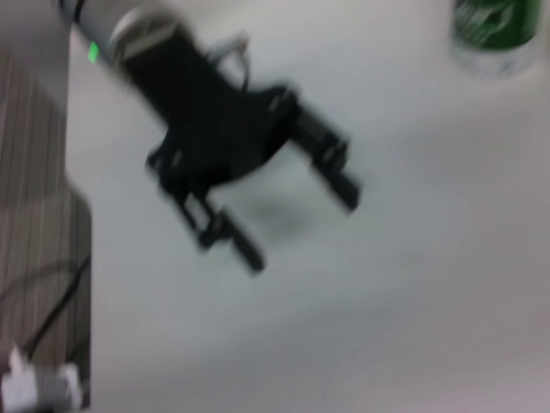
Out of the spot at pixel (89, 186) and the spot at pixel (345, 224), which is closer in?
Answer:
the spot at pixel (345, 224)
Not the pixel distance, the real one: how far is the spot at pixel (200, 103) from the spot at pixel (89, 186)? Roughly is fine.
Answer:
roughly 19 cm
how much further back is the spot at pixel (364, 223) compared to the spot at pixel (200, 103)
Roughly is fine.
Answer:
roughly 8 cm
